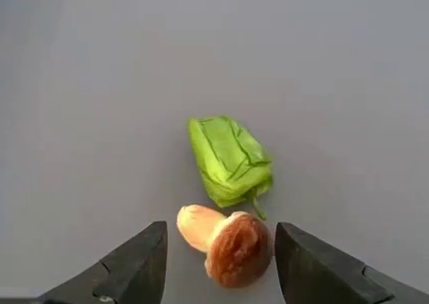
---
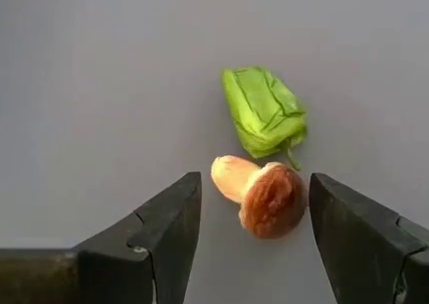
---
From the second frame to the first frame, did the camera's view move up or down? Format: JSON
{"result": "up"}

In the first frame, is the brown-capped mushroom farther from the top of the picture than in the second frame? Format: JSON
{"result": "yes"}

